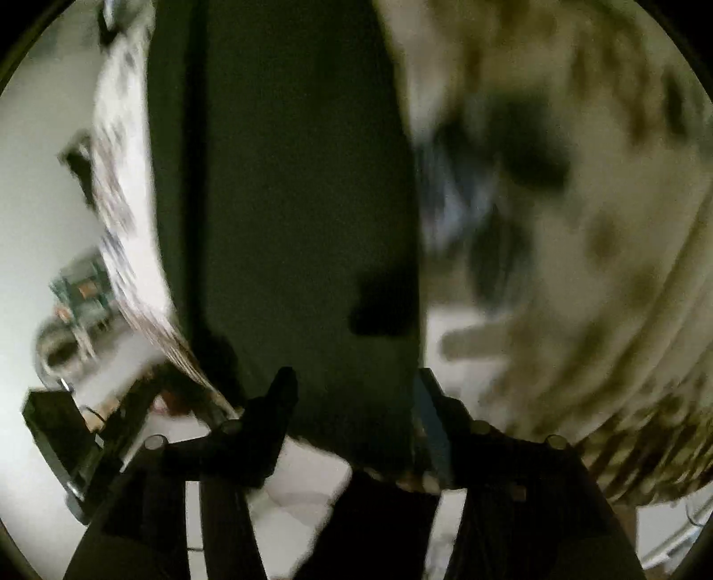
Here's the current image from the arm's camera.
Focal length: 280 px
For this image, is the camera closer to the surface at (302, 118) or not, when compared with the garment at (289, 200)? Yes.
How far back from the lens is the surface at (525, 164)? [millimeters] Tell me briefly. Estimated at 82mm.
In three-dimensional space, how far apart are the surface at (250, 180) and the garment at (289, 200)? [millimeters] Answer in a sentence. I'd say 36mm.
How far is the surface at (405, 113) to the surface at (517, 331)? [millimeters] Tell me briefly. Somewhere around 112mm.
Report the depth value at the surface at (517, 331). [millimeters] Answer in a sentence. That's 115mm.
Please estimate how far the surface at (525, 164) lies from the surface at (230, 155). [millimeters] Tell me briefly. approx 176mm
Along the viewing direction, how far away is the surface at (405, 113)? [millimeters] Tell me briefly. Approximately 96mm.
